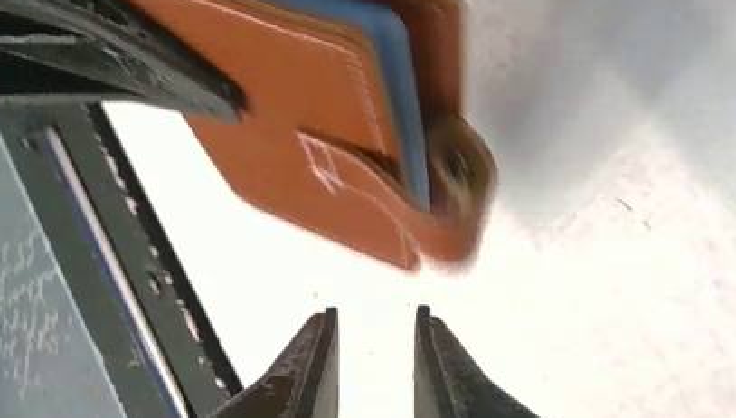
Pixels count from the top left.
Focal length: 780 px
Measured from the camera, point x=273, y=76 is 6.7 inches away.
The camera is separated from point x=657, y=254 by 8.2 inches.
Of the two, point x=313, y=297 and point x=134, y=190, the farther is point x=134, y=190.
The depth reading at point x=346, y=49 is 5.8 inches.
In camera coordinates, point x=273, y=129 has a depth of 7.6 inches.
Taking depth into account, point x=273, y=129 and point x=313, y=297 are 5.7 inches apart.
